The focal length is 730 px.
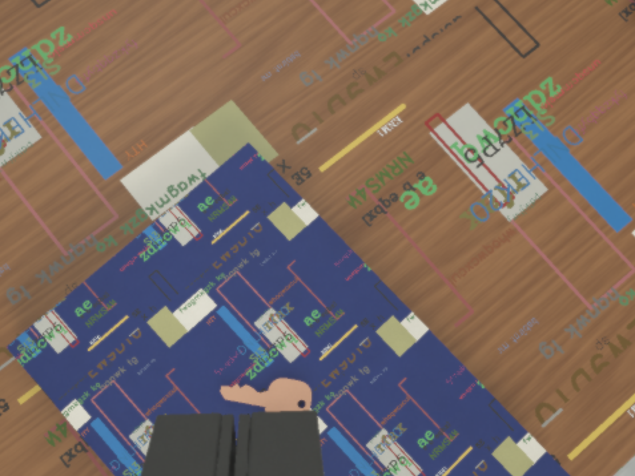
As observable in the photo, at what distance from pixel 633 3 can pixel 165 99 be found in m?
0.28

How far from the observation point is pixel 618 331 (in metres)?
0.40

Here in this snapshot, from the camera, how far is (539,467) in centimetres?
34.9

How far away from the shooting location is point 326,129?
0.42m

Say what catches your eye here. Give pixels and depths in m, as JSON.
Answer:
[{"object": "key", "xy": [274, 396], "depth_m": 0.348}, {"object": "book", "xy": [313, 325], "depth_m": 0.361}]

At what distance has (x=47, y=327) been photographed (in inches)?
13.95

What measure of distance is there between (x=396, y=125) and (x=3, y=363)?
0.25 metres

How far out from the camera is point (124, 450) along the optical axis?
34.2 cm

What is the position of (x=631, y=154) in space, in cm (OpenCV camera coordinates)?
(18.0, -4.8, 42.2)

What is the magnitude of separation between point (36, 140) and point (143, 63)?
2.95 inches

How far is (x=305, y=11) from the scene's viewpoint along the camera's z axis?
436 mm

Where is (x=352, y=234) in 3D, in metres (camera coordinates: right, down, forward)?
(0.019, -0.002, 0.402)

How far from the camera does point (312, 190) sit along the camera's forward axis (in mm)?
408

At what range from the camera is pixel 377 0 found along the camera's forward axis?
0.44 metres

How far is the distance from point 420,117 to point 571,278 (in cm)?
12.4
